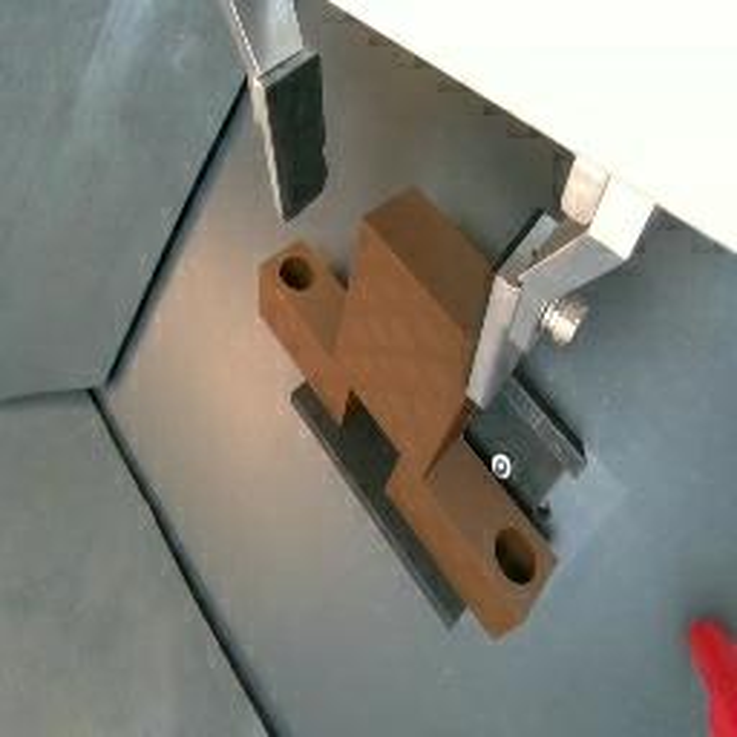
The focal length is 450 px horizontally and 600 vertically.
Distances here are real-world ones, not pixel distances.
How far apart, point to point, are pixel (84, 516) and pixel (156, 105)?

approx. 22.4 centimetres

Depth reading at pixel (231, 600)?

approx. 30.9 centimetres

Estimate how far pixel (306, 487) lies from pixel (107, 142) in the physical scene.

approx. 21.7 centimetres

How much distance separates the camera from pixel (84, 516)?

approx. 32.5 centimetres

